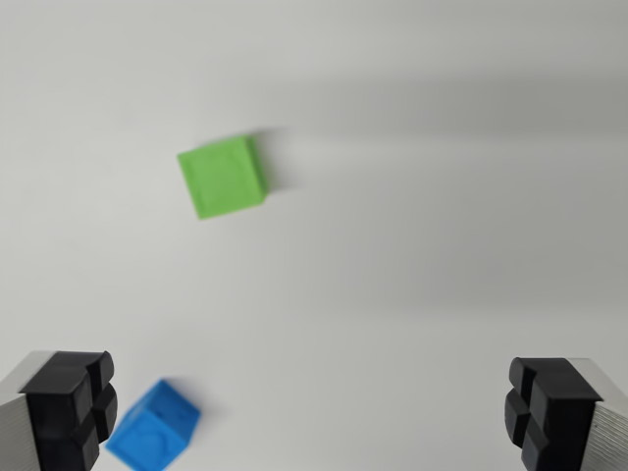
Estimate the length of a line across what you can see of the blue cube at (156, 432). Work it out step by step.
Actual size ≈ 5.8 cm
Endpoints: (131, 410), (180, 452)
Size in pixels = sqrt((180 - 131)^2 + (452 - 410)^2) = 65 px
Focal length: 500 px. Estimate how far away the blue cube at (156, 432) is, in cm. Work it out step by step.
Depth = focal length * actual size / size in pixels = 500 * 5.8 / 65 = 44.6 cm
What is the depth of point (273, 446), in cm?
50.0
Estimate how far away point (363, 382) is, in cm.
48.7
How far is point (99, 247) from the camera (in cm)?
45.3
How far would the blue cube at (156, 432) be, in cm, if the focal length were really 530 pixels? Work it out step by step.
Depth = focal length * actual size / size in pixels = 530 * 5.8 / 65 = 47.3 cm
